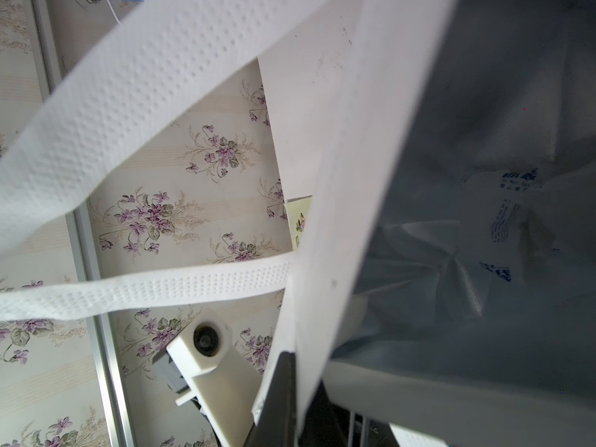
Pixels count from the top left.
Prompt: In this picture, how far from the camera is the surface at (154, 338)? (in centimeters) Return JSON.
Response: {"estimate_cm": 47.3}

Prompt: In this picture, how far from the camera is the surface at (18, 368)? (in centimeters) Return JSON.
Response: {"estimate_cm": 37.0}

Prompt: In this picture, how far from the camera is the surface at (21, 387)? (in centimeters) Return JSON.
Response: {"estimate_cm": 37.1}

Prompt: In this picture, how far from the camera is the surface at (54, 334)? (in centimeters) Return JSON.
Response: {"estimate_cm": 39.5}

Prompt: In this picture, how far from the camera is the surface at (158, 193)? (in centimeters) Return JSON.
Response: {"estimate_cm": 49.8}

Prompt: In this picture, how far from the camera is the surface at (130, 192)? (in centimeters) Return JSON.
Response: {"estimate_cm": 47.2}

